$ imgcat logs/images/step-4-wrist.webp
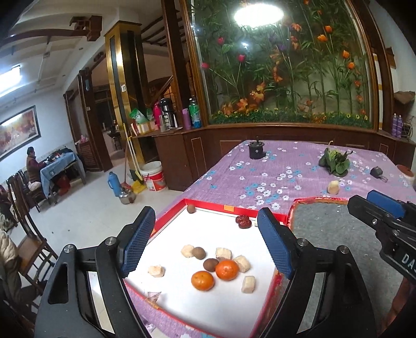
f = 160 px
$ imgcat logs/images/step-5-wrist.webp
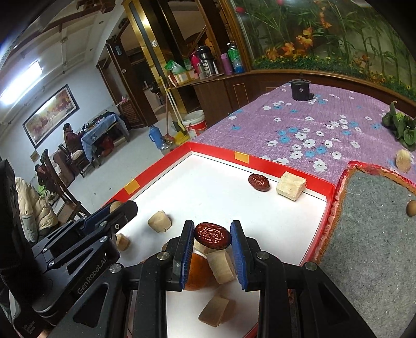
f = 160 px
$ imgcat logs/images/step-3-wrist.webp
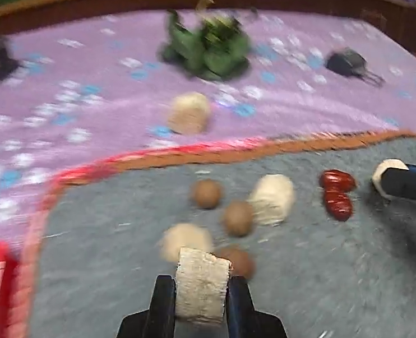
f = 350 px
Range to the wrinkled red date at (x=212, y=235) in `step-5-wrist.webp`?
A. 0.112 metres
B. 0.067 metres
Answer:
A
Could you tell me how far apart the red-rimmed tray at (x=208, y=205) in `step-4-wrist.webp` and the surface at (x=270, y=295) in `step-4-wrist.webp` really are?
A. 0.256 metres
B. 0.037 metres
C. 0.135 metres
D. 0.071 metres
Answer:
A
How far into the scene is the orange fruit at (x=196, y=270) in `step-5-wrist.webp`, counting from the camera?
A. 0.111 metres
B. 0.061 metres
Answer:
A
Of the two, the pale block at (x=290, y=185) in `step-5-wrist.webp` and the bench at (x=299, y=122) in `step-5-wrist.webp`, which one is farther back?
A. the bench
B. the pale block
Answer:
A
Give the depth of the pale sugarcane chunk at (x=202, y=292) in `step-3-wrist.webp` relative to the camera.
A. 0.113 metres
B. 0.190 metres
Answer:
A
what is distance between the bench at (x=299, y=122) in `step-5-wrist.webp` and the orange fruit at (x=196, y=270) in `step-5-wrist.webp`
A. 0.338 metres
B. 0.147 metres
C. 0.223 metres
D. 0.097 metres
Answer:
A
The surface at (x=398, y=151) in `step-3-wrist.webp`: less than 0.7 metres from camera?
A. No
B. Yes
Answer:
B
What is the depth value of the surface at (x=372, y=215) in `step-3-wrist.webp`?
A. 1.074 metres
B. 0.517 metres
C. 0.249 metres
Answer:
C
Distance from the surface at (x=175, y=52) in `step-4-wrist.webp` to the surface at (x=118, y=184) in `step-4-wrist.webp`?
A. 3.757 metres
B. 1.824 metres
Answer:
B
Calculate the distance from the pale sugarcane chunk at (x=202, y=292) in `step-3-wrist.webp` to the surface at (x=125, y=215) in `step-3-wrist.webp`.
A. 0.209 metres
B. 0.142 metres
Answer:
B
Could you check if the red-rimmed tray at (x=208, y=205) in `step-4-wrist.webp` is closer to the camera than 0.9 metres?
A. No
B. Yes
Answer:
B
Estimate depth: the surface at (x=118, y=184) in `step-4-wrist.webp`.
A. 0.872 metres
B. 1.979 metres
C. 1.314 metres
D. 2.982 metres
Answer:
B
